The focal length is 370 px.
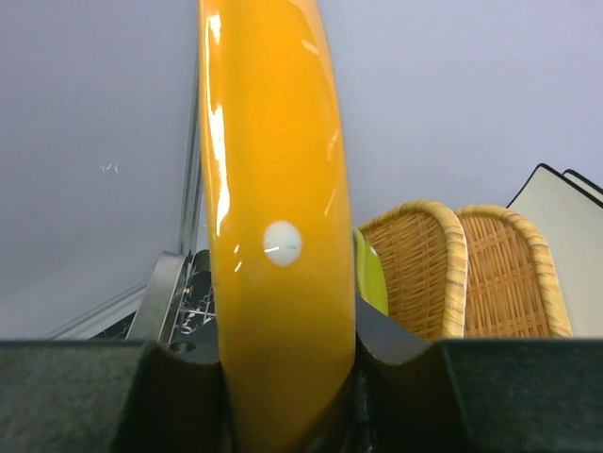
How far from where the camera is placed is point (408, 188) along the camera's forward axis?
22.38 inches

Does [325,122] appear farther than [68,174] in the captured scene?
No

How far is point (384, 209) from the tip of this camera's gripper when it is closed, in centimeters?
47.2

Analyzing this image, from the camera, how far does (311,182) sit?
0.203 ft

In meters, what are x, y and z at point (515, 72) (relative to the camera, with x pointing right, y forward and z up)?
(0.258, 0.446, 0.193)

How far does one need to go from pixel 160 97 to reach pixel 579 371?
696 millimetres

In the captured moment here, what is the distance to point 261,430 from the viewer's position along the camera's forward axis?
2.73 inches

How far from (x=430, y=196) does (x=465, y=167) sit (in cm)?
6.6

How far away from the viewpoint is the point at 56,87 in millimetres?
483

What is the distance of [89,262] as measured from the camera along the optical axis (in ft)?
2.244

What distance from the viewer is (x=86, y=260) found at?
2.214 feet

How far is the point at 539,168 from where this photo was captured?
1.022 ft

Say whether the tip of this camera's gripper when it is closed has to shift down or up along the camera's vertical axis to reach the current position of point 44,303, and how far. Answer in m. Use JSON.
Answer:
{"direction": "down", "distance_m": 0.109}

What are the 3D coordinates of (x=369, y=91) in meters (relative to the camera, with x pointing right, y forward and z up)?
(0.096, 0.544, 0.206)

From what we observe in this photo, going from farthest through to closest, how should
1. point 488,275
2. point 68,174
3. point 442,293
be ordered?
point 68,174 → point 488,275 → point 442,293

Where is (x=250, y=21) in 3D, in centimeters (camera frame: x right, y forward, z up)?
(-0.9, 6.1, 3.5)

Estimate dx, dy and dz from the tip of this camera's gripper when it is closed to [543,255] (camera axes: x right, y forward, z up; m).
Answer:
(0.155, 0.085, 0.003)

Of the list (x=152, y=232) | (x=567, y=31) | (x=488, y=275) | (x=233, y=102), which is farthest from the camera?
(x=152, y=232)

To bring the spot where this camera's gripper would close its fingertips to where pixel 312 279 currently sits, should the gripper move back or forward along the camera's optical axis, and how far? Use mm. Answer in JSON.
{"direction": "back", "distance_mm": 87}

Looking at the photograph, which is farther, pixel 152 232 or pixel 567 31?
pixel 152 232

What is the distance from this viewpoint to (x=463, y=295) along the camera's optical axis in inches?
7.81

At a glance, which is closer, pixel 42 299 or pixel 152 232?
pixel 42 299

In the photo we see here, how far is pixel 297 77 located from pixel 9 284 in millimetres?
697

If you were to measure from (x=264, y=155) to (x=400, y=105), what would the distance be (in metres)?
0.518

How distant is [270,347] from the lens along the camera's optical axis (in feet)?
0.207

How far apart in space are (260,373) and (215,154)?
0.038 m

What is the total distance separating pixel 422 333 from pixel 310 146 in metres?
0.050
